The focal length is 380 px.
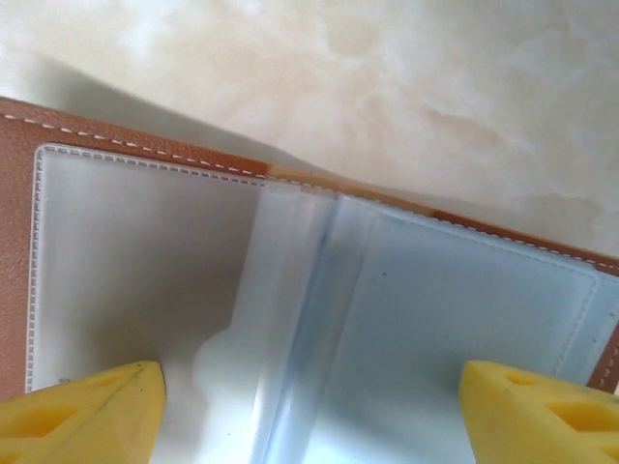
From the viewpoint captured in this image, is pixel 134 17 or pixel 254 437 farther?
pixel 254 437

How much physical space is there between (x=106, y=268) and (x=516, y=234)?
104mm

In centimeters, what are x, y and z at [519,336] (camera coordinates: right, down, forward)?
(5.7, 2.7, 10.2)

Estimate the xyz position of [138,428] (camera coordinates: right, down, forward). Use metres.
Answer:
(-0.037, 0.042, 0.082)

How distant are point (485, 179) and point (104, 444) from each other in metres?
0.10

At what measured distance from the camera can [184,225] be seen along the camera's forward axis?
0.295 ft

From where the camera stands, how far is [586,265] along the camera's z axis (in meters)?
0.10

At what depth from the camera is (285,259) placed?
0.310ft

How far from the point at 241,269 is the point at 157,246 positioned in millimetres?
21

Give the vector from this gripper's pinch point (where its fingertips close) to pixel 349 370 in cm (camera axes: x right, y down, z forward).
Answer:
(1.0, 0.1, 0.9)

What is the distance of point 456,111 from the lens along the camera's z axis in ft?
0.31

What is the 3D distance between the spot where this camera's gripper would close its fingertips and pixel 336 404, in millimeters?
17

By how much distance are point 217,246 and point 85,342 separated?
41 mm

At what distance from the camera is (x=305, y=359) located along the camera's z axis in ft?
0.33

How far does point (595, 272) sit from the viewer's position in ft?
0.33

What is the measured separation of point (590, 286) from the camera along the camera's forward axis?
101 millimetres

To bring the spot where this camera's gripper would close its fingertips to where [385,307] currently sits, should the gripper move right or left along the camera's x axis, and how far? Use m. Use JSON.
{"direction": "right", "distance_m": 0.019}

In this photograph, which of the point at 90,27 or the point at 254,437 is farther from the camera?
the point at 254,437

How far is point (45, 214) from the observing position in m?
0.09

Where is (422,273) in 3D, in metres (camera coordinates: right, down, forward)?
(0.029, 0.009, 0.097)

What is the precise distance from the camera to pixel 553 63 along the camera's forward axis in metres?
0.09

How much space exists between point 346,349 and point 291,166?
50mm

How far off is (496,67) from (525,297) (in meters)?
0.06

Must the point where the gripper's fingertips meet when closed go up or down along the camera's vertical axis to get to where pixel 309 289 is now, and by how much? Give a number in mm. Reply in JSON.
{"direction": "up", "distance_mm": 22}
